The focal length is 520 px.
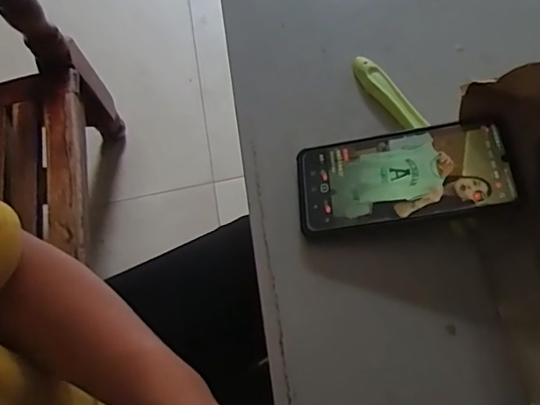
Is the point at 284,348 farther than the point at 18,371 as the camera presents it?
Yes

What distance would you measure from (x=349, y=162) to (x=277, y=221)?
7.8 centimetres

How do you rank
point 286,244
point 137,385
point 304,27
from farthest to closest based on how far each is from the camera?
1. point 304,27
2. point 286,244
3. point 137,385

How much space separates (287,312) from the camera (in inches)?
16.06

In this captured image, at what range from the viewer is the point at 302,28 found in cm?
52.6

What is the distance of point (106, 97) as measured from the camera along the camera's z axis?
104.6cm

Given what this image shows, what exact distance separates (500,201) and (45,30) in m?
0.711

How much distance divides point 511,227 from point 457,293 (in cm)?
6.8

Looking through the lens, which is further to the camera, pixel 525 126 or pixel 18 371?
pixel 525 126

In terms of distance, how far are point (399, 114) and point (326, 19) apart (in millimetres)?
140

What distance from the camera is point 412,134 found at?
0.422 meters

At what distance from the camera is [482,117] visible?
41.1cm

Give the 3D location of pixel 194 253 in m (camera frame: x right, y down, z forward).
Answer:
(-0.084, 0.056, 0.603)

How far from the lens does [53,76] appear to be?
850 millimetres

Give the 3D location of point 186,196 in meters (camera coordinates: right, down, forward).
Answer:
(-0.169, -0.015, 1.088)

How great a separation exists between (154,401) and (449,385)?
205 millimetres

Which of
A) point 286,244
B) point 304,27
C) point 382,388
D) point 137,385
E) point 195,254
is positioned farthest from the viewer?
point 195,254

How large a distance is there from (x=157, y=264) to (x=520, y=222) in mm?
379

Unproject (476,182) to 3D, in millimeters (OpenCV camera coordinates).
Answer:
(157, -16, 390)

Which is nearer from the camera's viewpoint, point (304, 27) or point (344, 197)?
point (344, 197)

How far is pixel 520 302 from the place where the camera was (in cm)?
38.9

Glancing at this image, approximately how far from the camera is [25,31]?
0.783 metres

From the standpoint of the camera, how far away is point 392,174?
1.356ft
